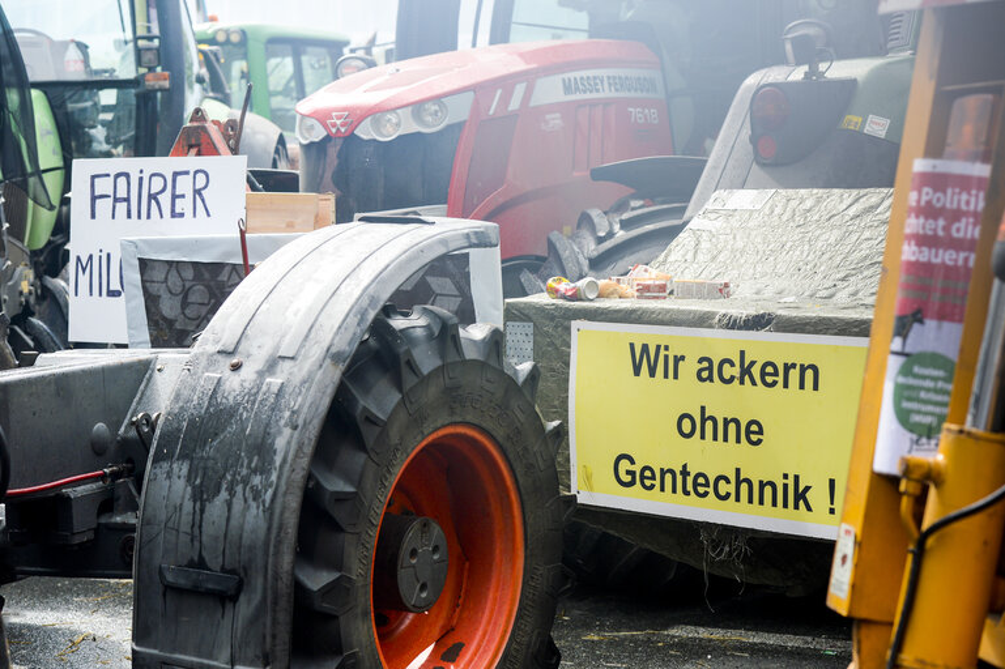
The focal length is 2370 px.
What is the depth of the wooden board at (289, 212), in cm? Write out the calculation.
Opposite edges: (245, 212), (335, 212)
True size: about 33.0 cm
Size in pixels = 335 - 245 = 90 px
Distance from the camera = focal length * true size / size in pixels = 2370 * 33.0 / 90 = 869.0 cm
